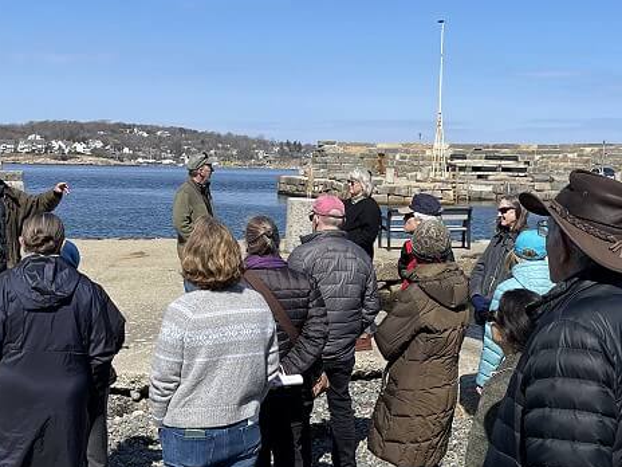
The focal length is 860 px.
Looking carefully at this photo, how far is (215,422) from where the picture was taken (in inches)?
150

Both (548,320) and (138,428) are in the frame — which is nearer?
(548,320)

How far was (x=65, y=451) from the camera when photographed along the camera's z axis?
13.8ft

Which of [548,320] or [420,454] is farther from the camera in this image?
[420,454]

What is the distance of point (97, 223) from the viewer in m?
37.2

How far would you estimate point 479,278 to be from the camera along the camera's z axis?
728 centimetres

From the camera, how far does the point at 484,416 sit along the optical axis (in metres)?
3.01

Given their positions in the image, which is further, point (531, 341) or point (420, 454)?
point (420, 454)

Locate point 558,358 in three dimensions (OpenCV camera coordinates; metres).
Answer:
(0.64, 0.32, 2.18)

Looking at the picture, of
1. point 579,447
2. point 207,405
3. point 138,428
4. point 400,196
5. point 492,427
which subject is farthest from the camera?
point 400,196

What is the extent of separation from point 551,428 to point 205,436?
6.73 ft

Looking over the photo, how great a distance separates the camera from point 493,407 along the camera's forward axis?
9.63 feet

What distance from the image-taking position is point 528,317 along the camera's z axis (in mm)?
2707

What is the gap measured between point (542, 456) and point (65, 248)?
424 centimetres

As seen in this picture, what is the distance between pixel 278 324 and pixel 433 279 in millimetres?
906

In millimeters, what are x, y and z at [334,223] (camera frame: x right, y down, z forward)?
(154, -61, 5605)

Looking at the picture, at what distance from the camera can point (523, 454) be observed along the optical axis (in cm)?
230

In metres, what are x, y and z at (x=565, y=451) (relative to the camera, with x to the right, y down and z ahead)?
(0.64, 0.55, 2.14)

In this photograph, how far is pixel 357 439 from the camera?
631cm

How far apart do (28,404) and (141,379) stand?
390cm

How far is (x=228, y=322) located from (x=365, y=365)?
17.3 feet

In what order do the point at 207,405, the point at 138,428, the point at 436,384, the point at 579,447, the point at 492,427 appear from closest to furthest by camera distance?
the point at 579,447 → the point at 492,427 → the point at 207,405 → the point at 436,384 → the point at 138,428

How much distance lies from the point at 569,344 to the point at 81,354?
2817 millimetres
